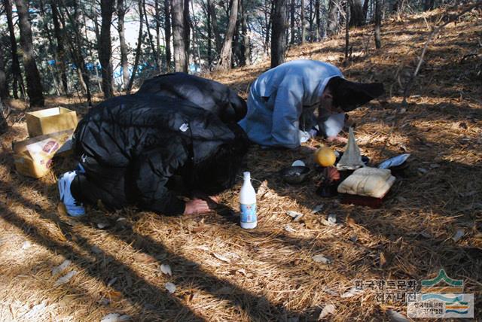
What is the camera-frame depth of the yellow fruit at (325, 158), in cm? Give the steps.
Opposite edges: (314, 156), (337, 156)
Physical size across the line of sight: about 19.8 cm
Size in pixels = 337 - 314 = 23 px
Focal length: about 360 px
Depth = focal length * physical size / size in pixels = 360 * 19.8 / 23 = 309.9 cm
